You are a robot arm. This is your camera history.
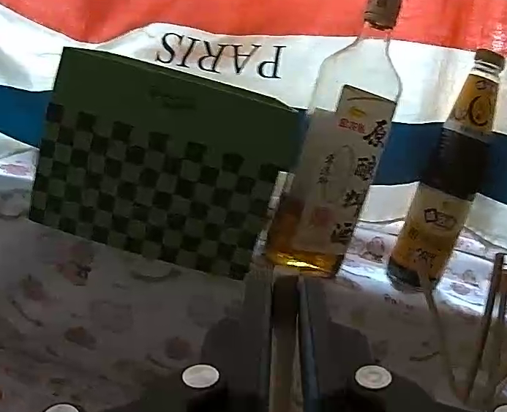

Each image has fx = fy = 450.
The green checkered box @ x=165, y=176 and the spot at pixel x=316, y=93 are 143 mm apart.
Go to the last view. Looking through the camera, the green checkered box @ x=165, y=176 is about 308 mm away.
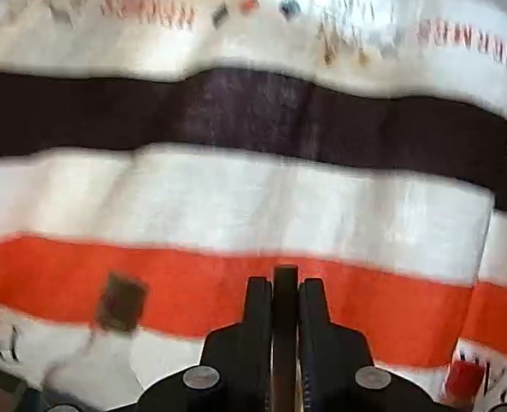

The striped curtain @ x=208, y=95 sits 297 mm from the camera.
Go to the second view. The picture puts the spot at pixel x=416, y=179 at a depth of 290 mm.
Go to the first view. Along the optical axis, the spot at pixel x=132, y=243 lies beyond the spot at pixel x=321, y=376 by 243 mm.
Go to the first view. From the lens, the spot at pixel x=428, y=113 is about 401 mm away.
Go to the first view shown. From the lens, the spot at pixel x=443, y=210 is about 397 mm away.
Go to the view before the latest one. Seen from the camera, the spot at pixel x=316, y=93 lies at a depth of 358 mm.
